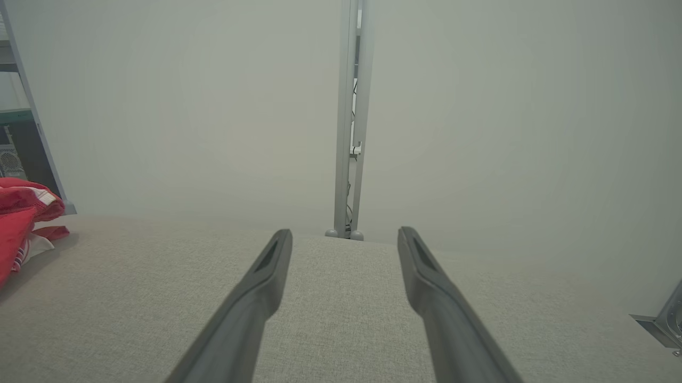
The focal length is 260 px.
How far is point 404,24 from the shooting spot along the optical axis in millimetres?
560

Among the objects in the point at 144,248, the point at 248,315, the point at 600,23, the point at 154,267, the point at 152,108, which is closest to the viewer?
the point at 248,315

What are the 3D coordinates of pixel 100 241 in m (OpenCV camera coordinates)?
(-0.384, 0.046, 0.411)

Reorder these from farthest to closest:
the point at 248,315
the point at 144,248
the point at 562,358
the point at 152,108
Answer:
the point at 152,108
the point at 144,248
the point at 562,358
the point at 248,315

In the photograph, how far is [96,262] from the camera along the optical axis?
35.5 centimetres

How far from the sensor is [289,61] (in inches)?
24.29

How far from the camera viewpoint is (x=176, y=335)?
251mm

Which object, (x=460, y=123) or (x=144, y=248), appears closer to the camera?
(x=144, y=248)

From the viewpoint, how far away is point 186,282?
1.058ft

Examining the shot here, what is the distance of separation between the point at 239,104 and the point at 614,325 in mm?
800

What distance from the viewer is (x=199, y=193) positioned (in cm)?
76.9

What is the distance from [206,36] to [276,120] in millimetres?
249

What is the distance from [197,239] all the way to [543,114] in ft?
2.435

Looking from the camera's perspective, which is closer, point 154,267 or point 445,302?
point 445,302

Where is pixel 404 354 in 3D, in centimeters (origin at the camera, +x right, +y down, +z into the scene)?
(6.1, 13.3, 24.5)

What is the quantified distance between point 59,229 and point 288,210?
1.518 feet

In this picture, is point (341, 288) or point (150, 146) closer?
point (341, 288)

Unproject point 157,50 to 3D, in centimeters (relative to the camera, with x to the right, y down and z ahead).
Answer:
(-45.2, -40.5, 63.5)

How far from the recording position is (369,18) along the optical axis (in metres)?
0.570

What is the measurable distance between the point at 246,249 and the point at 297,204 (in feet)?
1.141

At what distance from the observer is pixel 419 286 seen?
82 millimetres

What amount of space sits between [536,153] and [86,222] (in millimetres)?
957

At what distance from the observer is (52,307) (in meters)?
0.274
